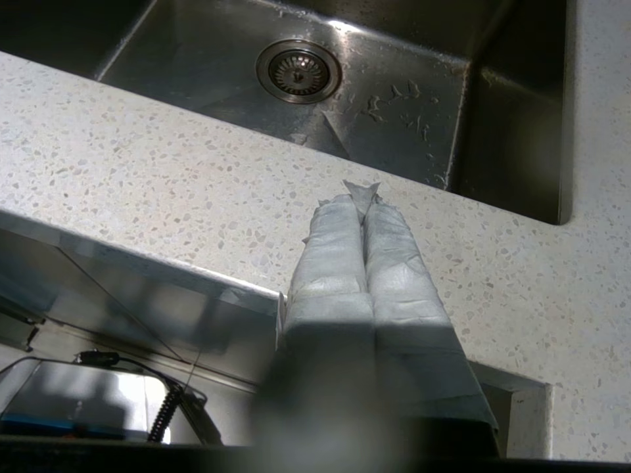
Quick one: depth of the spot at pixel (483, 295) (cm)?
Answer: Around 23.4 cm.
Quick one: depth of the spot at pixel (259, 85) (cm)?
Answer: Around 58.0 cm.
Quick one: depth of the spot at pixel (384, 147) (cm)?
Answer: Around 55.6 cm.
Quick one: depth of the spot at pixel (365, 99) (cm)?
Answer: Around 58.7 cm.
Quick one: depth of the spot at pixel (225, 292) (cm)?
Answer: Around 23.3 cm.
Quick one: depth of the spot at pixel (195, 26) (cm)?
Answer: Around 61.3 cm.
